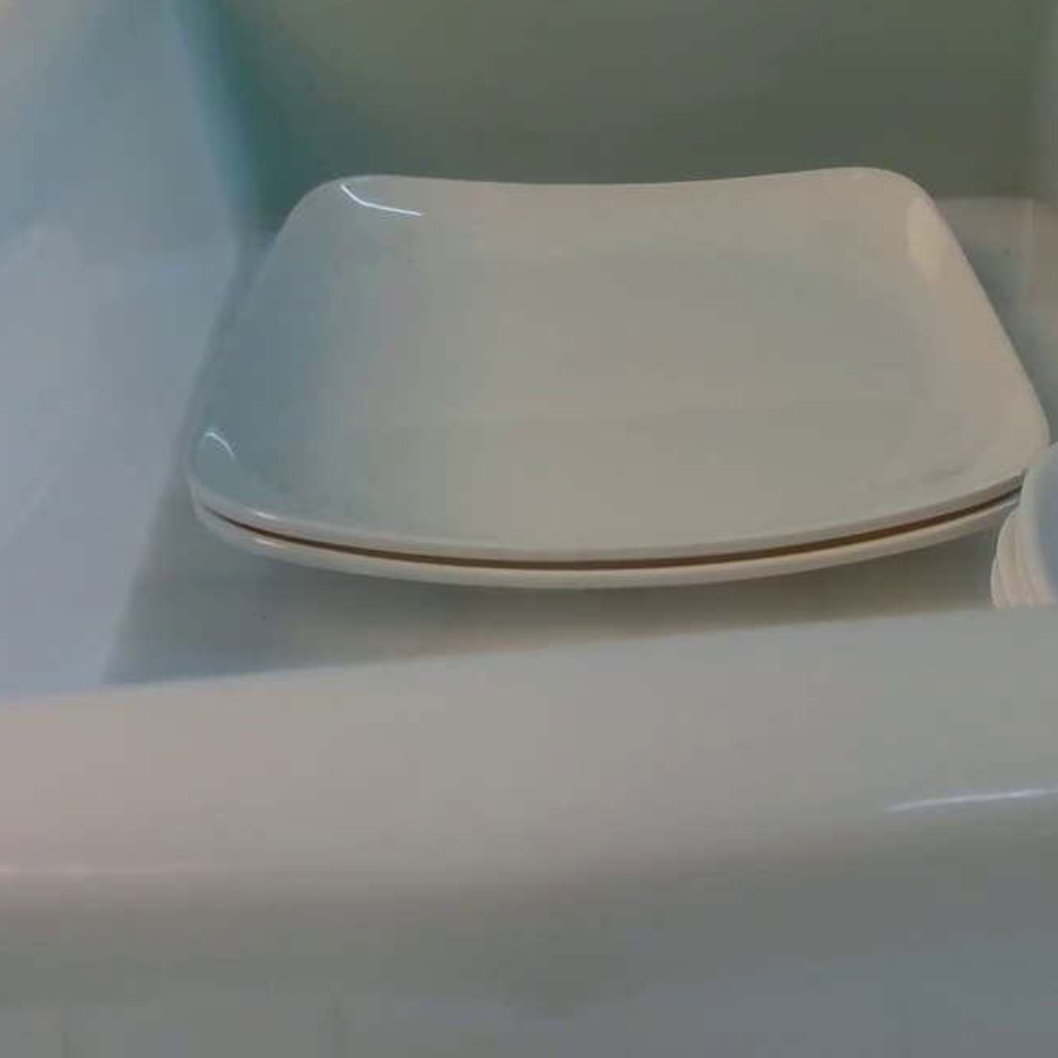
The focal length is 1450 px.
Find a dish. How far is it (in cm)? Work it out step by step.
Position in the image: (554, 371)
Opposite edges: (210, 375), (1016, 361)
Apparent size = sqrt((1016 - 210)^2 + (375 - 361)^2) = 806 px
Real size: about 24.2 cm
Distance from the camera = focal length * real size / apparent size = 1450 * 24.2 / 806 = 43.5 cm
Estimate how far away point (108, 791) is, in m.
0.139
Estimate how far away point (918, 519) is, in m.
0.382
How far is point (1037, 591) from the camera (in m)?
0.310
